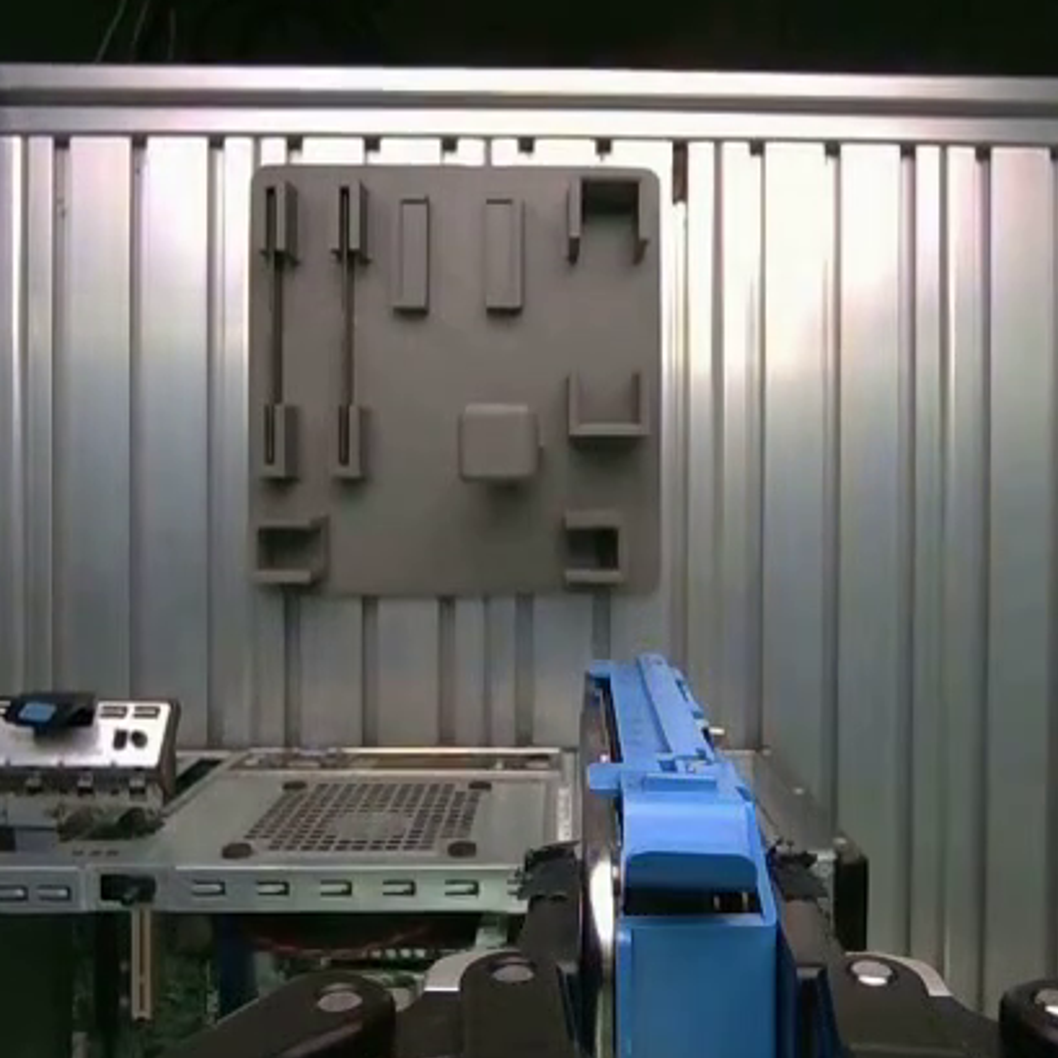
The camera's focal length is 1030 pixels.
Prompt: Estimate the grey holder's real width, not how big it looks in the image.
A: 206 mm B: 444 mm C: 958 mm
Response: A

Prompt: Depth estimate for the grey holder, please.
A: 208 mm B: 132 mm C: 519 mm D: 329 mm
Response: C

